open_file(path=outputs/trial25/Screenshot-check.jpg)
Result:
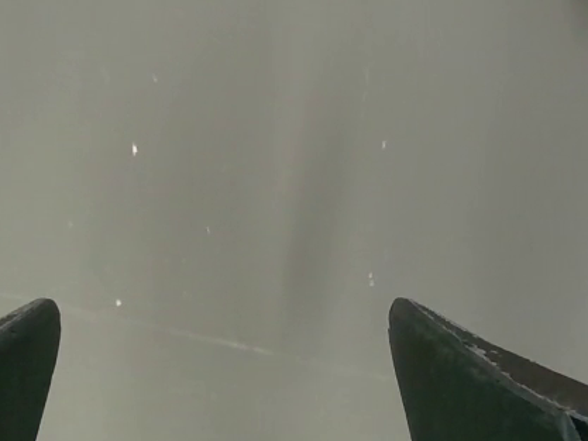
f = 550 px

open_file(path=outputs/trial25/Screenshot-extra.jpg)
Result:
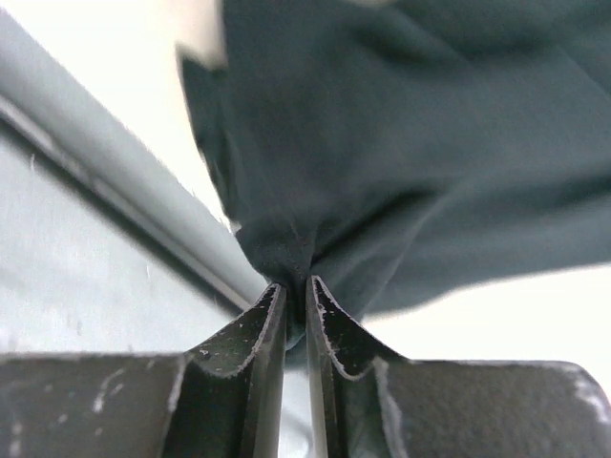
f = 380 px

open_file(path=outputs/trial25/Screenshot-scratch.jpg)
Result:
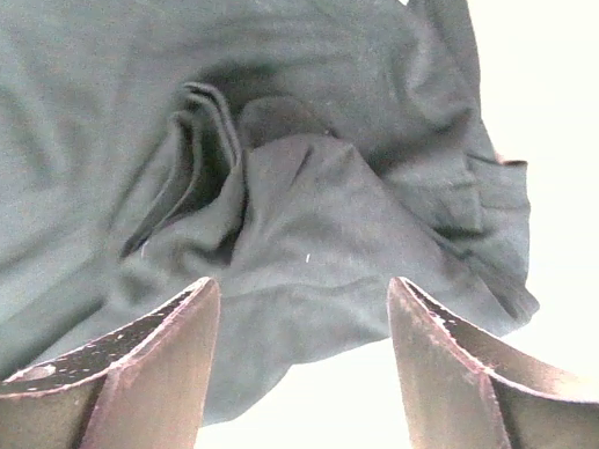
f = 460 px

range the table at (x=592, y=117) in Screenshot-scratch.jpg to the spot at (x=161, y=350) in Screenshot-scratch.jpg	23.8 cm
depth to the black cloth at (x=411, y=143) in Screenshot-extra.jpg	16.4 cm
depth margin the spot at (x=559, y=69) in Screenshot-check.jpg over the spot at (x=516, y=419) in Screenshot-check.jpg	27.0 cm
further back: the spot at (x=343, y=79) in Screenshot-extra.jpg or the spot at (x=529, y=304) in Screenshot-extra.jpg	the spot at (x=529, y=304) in Screenshot-extra.jpg
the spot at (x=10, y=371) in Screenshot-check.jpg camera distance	10.9 cm
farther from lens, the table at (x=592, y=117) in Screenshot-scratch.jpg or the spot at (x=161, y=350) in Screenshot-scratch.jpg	the table at (x=592, y=117) in Screenshot-scratch.jpg
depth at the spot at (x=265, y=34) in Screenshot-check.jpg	37.8 cm
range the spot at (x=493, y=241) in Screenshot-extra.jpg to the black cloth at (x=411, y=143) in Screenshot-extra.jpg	8.9 cm
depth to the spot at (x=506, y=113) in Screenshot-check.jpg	35.8 cm
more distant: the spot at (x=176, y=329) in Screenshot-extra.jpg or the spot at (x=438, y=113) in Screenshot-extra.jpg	the spot at (x=176, y=329) in Screenshot-extra.jpg
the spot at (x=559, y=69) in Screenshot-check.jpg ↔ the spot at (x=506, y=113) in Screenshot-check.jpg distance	4.0 cm
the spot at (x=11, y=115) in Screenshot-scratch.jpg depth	23.1 cm
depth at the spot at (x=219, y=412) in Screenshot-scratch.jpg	28.1 cm
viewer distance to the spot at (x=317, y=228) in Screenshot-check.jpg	36.1 cm
